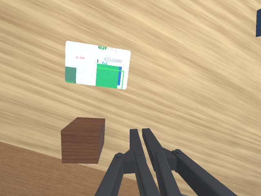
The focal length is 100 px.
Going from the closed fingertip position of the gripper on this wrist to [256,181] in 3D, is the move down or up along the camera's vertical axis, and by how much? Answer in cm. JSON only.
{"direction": "down", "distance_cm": 12.0}

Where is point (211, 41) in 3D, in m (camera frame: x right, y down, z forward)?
(0.116, -0.081, 0.145)

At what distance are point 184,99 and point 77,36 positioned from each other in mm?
177

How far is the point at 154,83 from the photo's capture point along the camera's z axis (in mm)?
150

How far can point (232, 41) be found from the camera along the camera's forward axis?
147mm

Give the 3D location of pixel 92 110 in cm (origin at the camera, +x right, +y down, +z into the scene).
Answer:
(-5.7, 1.9, 15.1)

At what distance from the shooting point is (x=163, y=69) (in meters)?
0.15

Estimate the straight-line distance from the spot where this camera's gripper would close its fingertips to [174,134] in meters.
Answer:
0.08

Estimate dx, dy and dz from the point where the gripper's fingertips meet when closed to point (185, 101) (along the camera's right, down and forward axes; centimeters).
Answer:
(7.5, -3.9, 3.0)

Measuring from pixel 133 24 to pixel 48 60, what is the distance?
0.12 m

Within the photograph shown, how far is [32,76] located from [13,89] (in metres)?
0.03

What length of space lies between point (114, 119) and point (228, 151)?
213 millimetres

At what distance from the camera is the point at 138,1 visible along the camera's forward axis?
13.0 cm

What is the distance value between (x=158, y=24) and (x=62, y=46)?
0.13 m

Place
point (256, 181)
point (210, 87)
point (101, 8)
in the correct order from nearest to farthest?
point (101, 8) < point (210, 87) < point (256, 181)

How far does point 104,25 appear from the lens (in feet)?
0.43

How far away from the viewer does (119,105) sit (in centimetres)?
15.2

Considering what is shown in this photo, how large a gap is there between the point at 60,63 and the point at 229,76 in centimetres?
24.9

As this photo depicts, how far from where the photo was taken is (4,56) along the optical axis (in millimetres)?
130

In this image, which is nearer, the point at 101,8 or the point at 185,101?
the point at 101,8

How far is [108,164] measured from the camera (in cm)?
16.9

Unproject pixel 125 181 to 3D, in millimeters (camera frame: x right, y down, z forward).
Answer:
(-59, 958, 1162)

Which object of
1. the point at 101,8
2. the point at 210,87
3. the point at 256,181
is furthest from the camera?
the point at 256,181

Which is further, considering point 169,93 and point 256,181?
point 256,181

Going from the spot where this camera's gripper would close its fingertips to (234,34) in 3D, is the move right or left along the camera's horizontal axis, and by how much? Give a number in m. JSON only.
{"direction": "right", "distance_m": 0.138}

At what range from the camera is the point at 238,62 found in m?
0.15
